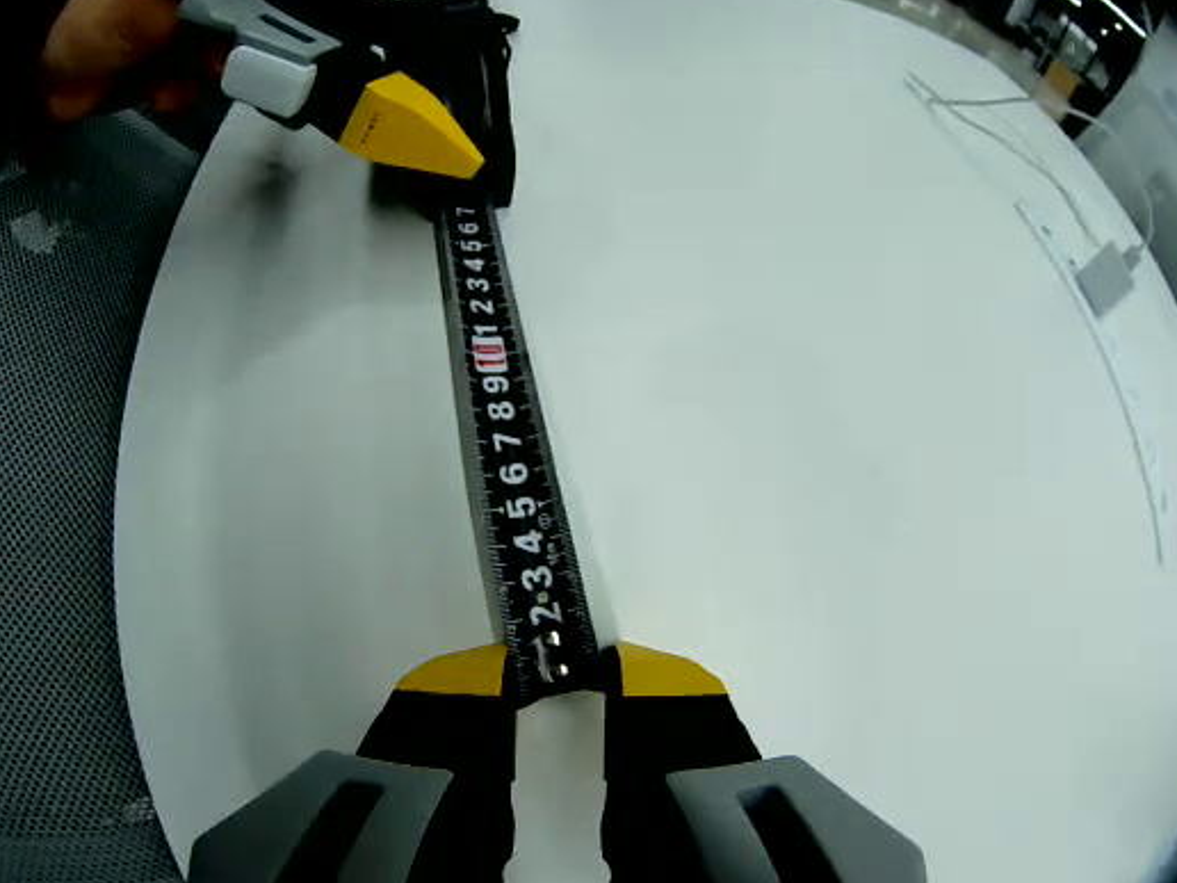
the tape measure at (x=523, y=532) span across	0.9in
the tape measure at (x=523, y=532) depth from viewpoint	4.7in
